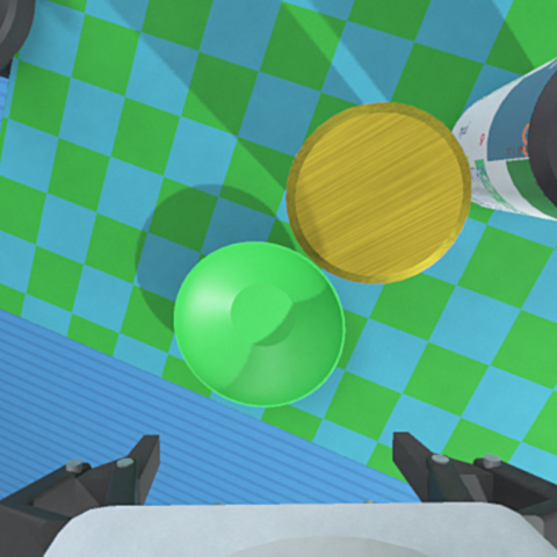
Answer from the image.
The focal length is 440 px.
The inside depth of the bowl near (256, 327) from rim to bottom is 0.026 metres.
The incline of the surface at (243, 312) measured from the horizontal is 0 deg.
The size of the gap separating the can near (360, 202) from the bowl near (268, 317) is 0.016 metres.
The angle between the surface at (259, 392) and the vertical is 42 deg.
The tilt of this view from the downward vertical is 14 deg.
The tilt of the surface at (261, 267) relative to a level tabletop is 33 deg.
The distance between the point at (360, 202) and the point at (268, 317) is 0.155 metres.
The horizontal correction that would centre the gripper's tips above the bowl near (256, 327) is 0.028 metres.
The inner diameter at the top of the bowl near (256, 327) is 0.107 metres.
